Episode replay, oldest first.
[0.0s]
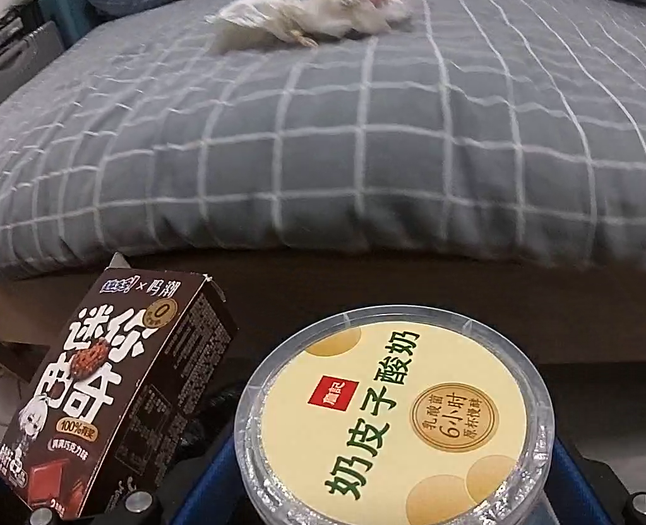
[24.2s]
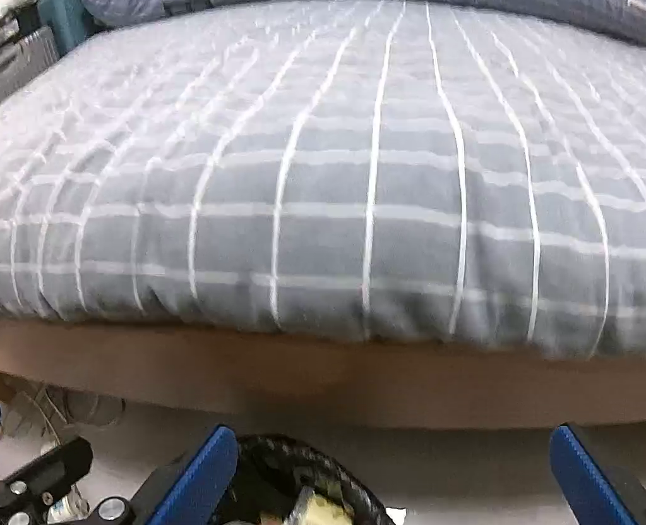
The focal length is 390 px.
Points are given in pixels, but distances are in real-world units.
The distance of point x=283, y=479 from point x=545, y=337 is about 34 cm.
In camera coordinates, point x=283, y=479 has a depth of 39 cm.
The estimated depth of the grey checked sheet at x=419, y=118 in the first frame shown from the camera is 21 cm.
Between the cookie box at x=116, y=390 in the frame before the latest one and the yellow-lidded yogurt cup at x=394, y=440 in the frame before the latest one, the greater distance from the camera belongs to the cookie box.
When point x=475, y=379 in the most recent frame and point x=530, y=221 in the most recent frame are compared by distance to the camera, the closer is point x=530, y=221 in the most recent frame.
